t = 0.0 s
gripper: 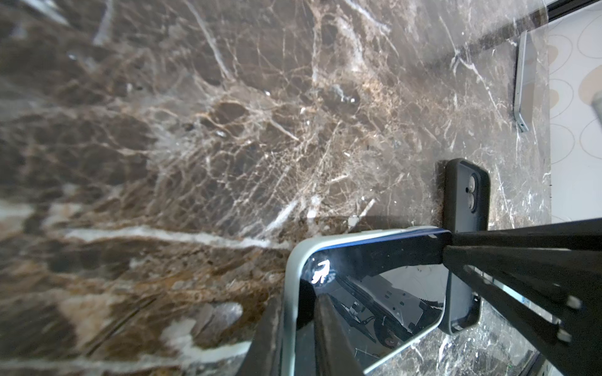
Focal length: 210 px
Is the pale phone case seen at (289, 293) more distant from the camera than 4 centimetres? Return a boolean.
true

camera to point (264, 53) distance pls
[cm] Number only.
9.9

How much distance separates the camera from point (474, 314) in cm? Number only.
21.5

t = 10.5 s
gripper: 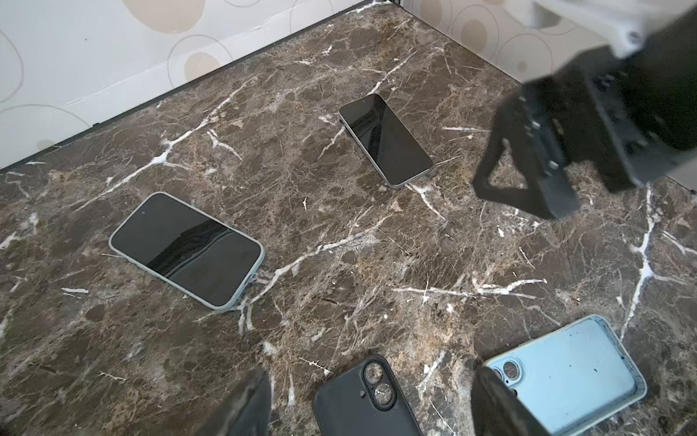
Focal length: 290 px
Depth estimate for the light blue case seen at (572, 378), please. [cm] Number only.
25.9

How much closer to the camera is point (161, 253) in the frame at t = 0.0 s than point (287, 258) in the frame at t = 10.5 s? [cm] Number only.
24.6

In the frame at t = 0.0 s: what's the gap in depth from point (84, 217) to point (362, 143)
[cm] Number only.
7.1

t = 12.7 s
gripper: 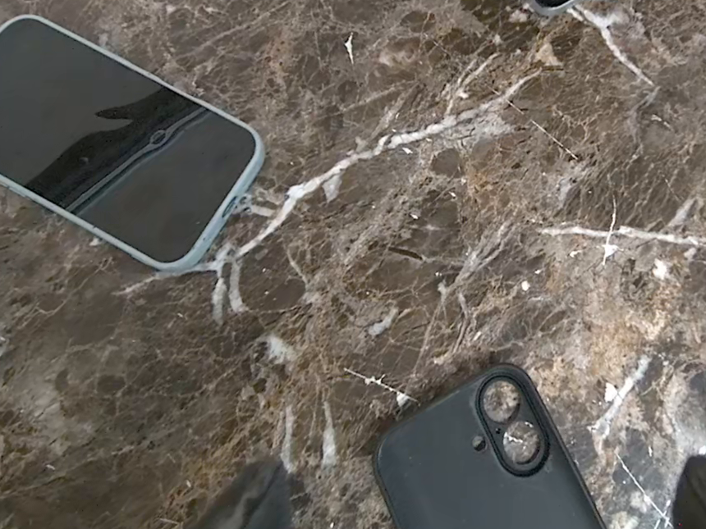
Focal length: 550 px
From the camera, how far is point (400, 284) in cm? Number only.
26.6

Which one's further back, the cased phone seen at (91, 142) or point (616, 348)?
cased phone seen at (91, 142)

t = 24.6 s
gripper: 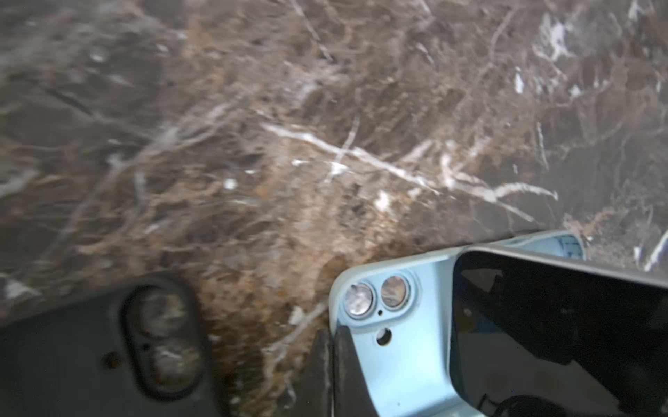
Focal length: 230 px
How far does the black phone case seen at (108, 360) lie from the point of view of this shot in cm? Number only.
7.9

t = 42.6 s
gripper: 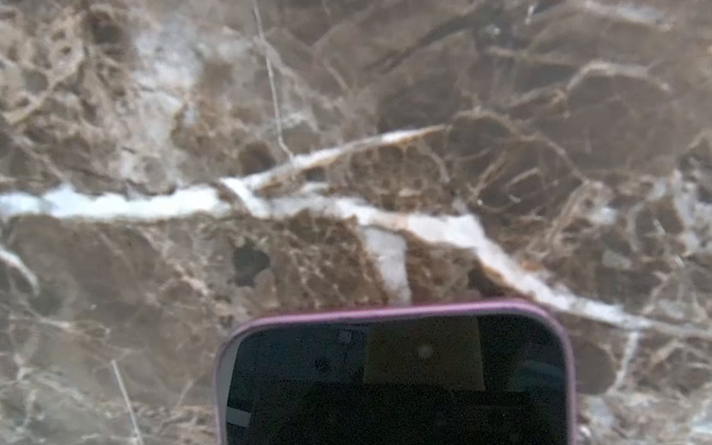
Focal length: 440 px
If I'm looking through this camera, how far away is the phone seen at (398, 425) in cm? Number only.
8.9

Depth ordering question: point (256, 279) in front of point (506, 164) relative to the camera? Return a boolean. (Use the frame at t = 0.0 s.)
true

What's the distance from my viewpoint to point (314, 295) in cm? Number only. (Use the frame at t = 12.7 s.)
27.1

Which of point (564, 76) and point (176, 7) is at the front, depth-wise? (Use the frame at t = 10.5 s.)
point (564, 76)

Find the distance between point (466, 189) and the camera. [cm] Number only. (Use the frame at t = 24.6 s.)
12.5

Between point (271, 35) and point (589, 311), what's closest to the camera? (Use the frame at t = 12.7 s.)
point (589, 311)

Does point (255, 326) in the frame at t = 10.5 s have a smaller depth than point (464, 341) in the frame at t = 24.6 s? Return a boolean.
false

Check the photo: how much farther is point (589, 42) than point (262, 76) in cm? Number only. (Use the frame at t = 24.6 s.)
5.7

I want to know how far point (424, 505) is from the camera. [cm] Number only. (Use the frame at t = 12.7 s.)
24.0

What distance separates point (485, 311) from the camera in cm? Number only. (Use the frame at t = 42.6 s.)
8.9

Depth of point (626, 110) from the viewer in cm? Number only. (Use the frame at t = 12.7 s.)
26.9

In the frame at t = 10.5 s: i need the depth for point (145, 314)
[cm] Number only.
29.5

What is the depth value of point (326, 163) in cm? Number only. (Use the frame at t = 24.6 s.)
10.6

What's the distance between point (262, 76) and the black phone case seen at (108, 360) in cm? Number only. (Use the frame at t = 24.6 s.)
11.4

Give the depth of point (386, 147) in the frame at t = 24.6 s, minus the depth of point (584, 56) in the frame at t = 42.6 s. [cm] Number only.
2.4

